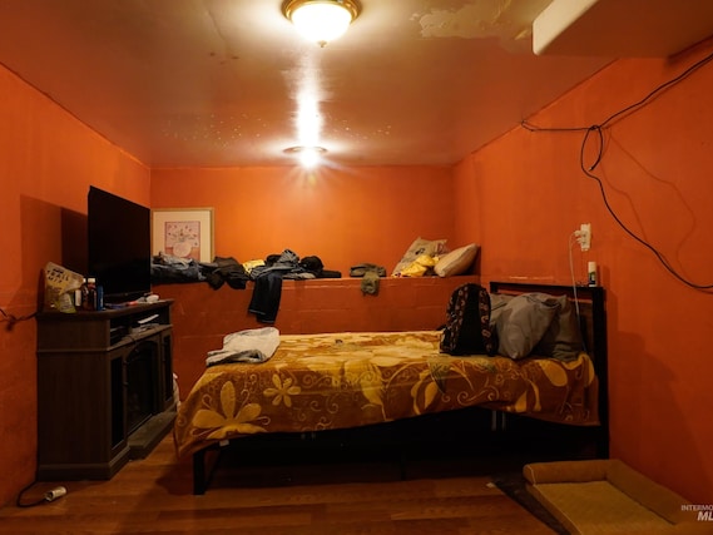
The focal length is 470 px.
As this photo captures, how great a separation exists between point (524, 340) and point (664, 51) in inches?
58.2

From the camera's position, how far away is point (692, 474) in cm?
211

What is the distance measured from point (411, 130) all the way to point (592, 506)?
271cm

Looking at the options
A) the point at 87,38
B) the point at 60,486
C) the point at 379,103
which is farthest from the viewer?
the point at 379,103

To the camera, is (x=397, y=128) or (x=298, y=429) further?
(x=397, y=128)

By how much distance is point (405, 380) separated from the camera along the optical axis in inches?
97.7

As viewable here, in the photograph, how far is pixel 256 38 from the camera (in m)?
2.19

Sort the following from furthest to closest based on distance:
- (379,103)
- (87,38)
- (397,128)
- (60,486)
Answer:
1. (397,128)
2. (379,103)
3. (60,486)
4. (87,38)

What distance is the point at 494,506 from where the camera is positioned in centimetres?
229

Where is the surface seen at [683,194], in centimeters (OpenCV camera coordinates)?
(144, -32, 214)

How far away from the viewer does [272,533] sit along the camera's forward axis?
2.06m

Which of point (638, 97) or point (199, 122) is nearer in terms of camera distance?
point (638, 97)

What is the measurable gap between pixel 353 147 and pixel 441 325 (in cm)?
178

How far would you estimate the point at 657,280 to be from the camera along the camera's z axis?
2279mm

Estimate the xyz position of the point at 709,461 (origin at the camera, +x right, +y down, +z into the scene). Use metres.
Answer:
(1.47, 0.81, 2.02)

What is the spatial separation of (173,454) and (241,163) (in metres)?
2.79

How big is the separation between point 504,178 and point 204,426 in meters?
2.89

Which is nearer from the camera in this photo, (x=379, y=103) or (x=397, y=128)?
(x=379, y=103)

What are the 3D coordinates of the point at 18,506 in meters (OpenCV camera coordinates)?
(-1.68, 1.19, 2.29)

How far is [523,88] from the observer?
287cm

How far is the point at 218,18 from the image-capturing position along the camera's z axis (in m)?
2.00

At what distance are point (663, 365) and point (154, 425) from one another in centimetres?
310

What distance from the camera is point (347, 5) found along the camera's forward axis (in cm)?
189
